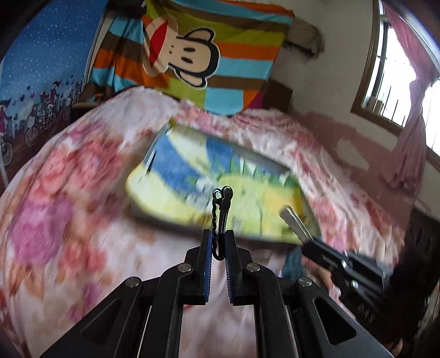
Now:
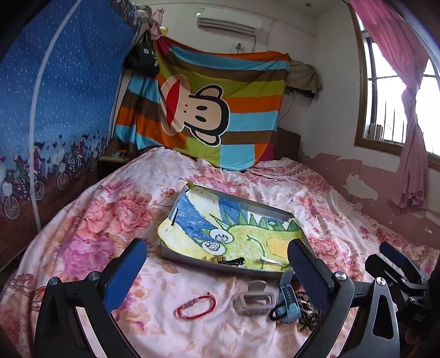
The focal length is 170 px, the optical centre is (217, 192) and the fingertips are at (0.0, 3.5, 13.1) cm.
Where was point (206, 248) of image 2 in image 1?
[191, 203]
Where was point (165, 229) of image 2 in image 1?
[138, 178]
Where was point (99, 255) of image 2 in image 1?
[55, 225]
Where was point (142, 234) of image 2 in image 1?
[109, 187]
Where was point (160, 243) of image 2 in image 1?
[132, 199]
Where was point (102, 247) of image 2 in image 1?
[58, 213]
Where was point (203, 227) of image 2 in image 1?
[188, 175]
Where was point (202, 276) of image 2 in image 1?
[190, 245]
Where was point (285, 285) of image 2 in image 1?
[293, 257]
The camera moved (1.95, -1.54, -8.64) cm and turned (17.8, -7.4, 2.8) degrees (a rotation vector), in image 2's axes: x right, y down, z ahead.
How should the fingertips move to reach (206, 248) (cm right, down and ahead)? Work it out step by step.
Match in image 1: (191, 203)
Lens distortion: too large to triangulate
Estimated depth ≈ 33.7 cm
Right of the camera ≈ -2.3 cm
Down from the camera ≈ 11.6 cm
Offset = (right, down, depth) - fingertips = (-2.3, 11.6, 33.7) - (0.0, 3.5, 13.1) = (-2.3, 8.1, 20.6) cm
Between the fingers? no
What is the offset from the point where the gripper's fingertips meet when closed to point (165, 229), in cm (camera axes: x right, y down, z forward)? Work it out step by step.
Match in image 1: (138, 178)
Lens distortion: small
Without the rotation = (138, 178) rotated by (-17.8, 7.4, -2.8) degrees = (163, 234)
Disparity in y = 234 - 229 = 5 px, too small to triangulate
Estimated depth ≈ 30.3 cm
Right of the camera ≈ -9.8 cm
Down from the camera ≈ 7.0 cm
Offset = (right, down, depth) - fingertips = (-9.8, 7.0, 30.3) - (0.0, 3.5, 13.1) = (-9.8, 3.5, 17.2) cm
Between the fingers? no
